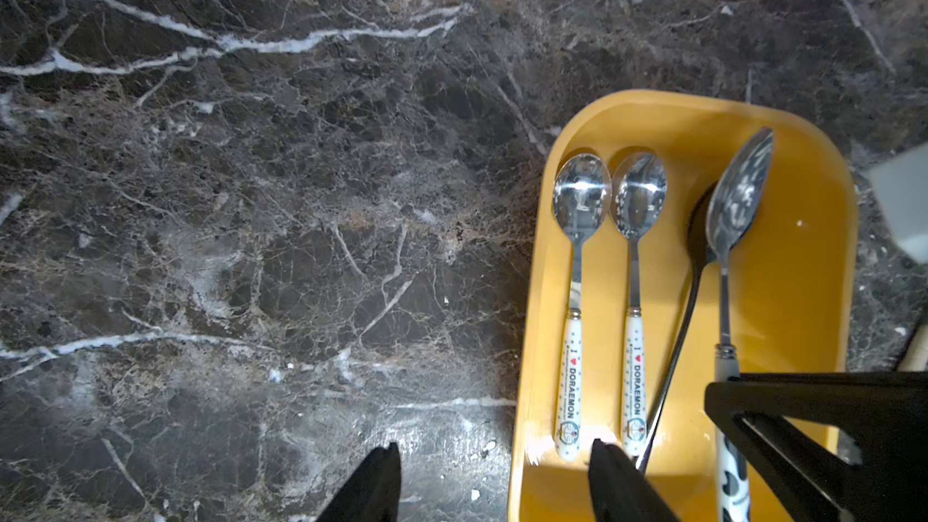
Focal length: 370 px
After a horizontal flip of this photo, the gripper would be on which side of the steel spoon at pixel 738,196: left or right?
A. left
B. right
B
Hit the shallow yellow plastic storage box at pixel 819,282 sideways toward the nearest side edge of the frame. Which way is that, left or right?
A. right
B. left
A
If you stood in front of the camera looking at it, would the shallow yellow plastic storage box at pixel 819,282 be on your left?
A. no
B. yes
B
